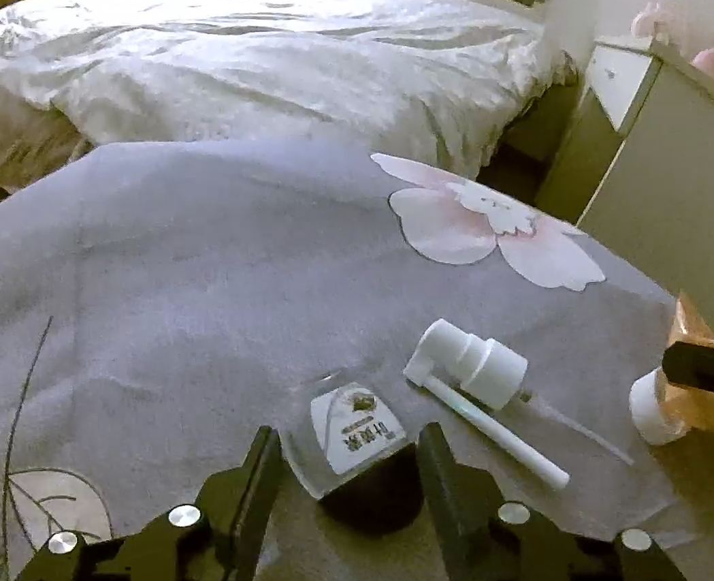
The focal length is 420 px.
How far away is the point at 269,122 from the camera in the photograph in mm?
408

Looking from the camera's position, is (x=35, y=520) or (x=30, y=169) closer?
(x=35, y=520)

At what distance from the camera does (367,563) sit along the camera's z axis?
103 millimetres

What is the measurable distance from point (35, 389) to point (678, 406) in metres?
0.259

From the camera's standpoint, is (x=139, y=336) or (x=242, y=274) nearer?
(x=139, y=336)

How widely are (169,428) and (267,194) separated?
127 millimetres

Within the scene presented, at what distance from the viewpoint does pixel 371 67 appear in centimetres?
62.1

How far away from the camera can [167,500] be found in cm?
10.3

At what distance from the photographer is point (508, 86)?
3.316 ft

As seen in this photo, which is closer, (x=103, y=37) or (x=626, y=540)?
(x=626, y=540)

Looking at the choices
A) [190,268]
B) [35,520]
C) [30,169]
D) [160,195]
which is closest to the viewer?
[35,520]

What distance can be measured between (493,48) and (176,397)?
1388mm

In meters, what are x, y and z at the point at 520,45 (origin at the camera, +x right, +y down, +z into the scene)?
(0.544, -0.837, 1.164)

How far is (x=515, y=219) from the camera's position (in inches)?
9.79

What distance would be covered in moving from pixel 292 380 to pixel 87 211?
5.21 inches

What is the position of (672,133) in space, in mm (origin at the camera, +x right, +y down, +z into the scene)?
(502, -268, 499)

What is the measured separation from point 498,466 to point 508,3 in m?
1.833

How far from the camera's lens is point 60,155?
53.1 centimetres

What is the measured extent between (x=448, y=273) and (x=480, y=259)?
24 millimetres

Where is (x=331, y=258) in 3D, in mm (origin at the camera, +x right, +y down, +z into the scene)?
(-12, -14, 188)

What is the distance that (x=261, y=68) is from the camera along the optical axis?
0.506 m

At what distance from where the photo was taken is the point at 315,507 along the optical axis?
0.370 ft

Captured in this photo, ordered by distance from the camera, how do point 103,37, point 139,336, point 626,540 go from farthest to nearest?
point 103,37, point 139,336, point 626,540
